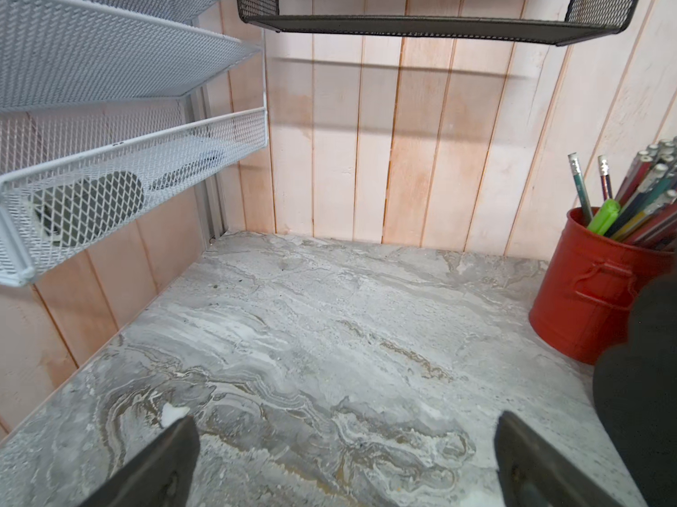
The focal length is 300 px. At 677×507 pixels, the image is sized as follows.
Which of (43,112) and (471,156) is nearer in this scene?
(43,112)

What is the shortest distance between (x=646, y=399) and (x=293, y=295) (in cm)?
30.8

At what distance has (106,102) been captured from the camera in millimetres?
300

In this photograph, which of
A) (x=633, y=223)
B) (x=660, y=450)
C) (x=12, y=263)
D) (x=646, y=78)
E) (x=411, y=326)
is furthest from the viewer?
(x=646, y=78)

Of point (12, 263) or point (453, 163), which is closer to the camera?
point (12, 263)

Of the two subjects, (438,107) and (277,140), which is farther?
(277,140)

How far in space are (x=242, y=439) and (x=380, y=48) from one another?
42.5cm

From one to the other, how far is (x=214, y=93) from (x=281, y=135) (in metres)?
0.10

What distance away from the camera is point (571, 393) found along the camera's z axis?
25.4cm

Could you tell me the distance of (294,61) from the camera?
40.4 centimetres

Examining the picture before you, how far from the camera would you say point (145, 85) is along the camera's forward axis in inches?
12.41

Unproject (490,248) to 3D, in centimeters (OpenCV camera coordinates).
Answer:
(24.6, -0.7, 48.3)

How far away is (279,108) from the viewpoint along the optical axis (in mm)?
431

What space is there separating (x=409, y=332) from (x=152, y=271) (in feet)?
1.13

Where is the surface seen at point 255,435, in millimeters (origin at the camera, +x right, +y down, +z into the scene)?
(-60, 125, 222)

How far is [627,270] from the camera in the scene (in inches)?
9.24

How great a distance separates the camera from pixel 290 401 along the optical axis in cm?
24.5

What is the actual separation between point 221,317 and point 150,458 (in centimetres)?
26.6

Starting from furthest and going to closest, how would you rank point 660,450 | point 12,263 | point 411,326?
point 411,326
point 660,450
point 12,263

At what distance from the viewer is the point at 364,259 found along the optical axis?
1.426 feet

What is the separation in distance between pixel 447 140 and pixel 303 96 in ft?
0.69

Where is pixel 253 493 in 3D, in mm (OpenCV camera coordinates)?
(-54, 142, 192)

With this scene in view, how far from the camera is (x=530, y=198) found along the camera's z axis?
1.455 feet
